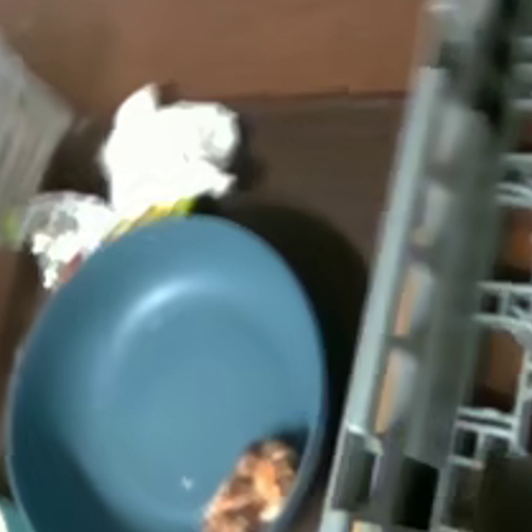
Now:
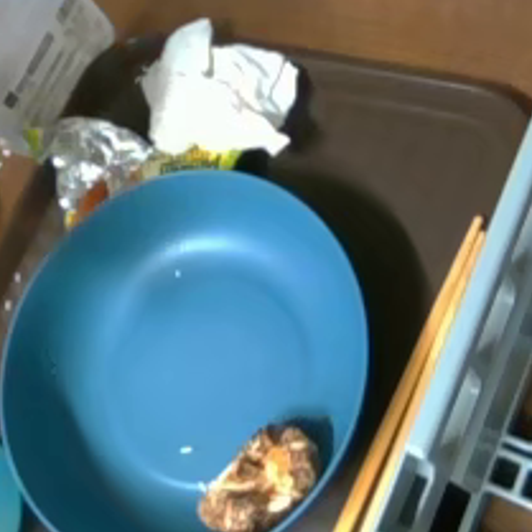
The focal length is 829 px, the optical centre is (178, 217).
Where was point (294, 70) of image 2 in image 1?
[231, 116]
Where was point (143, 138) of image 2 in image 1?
[107, 203]
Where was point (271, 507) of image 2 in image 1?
[263, 517]
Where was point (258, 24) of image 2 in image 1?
[195, 81]
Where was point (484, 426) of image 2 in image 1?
[432, 401]
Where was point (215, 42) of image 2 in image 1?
[159, 104]
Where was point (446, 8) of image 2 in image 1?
[355, 35]
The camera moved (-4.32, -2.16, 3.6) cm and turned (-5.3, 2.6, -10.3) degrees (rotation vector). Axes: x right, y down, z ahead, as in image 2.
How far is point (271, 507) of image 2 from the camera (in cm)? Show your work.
Match in image 1: (263, 517)
Lens distortion: small
Without the rotation = (263, 517) rotated by (5.3, -2.6, 10.3) degrees = (177, 439)
Shift in x = 177 - 271 = -94 px
Pixels from centre = 177 - 178 = -1 px
Depth = (focal length * move right - pixels from centre * move ahead) / shift = (829 * (-4.32) - (-1) * 3.6) / (-94) = (-3581.28 - (-3.6)) / (-94) = -3577.68 / (-94) = 38.1 cm
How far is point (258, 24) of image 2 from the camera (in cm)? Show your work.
Match in image 1: (195, 81)
Lens distortion: small
Without the rotation = (195, 81) rotated by (5.3, -2.6, 10.3) degrees = (189, 3)
Shift in x = 189 - 258 = -69 px
Pixels from centre = 189 - 178 = 11 px
Depth = (focal length * move right - pixels from centre * move ahead) / shift = (829 * (-4.32) - 11 * 3.6) / (-69) = (-3581.28 - 39.6) / (-69) = -3620.88 / (-69) = 52.5 cm
